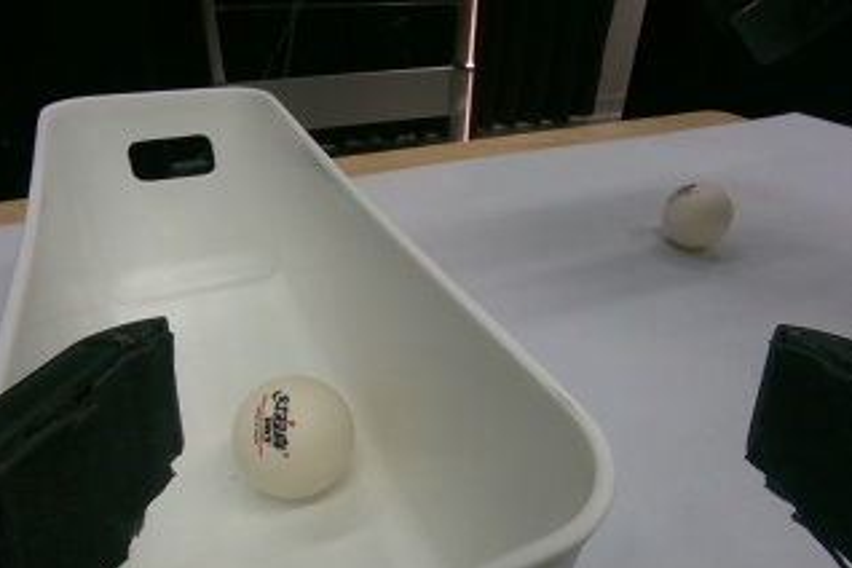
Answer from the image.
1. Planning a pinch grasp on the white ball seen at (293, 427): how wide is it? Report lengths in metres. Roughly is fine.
0.04 metres
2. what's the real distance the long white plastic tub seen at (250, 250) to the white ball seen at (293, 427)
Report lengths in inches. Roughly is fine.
7 inches
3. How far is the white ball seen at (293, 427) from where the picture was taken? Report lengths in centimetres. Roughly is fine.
18 centimetres
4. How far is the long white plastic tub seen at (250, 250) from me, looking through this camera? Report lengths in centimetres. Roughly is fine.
32 centimetres
